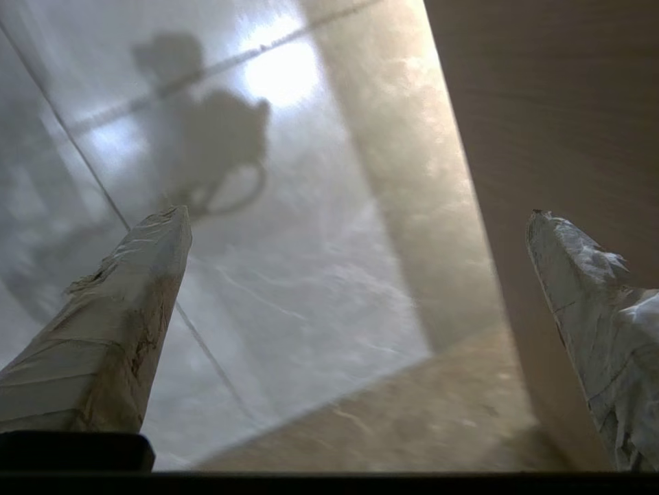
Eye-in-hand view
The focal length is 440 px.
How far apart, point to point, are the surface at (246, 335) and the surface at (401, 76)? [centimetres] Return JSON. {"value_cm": 46.0}
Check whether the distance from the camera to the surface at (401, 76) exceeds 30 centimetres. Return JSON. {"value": true}
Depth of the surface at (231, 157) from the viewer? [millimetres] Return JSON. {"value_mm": 613}
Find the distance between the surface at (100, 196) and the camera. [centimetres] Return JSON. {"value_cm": 59.7}
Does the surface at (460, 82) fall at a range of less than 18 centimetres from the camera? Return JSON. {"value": false}
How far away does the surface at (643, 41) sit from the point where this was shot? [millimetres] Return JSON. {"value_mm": 201}
